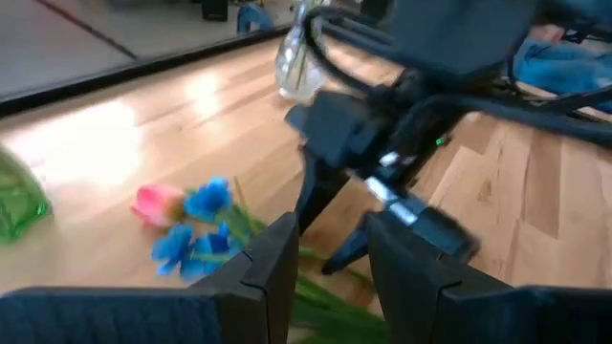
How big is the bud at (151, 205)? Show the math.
Real span ≈ 4.2 cm
Endpoints: (131, 205), (183, 205)
Apparent span = 183 − 131 = 52 px
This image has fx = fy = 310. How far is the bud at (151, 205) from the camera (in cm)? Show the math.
Depth = focal length × real span / apparent span = 310 × 4.2 / 52 = 25.0 cm
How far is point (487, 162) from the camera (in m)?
0.423
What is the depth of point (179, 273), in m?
0.232
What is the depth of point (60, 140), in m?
0.315
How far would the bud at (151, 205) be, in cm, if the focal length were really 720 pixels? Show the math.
Depth = focal length × real span / apparent span = 720 × 4.2 / 52 = 58.2 cm
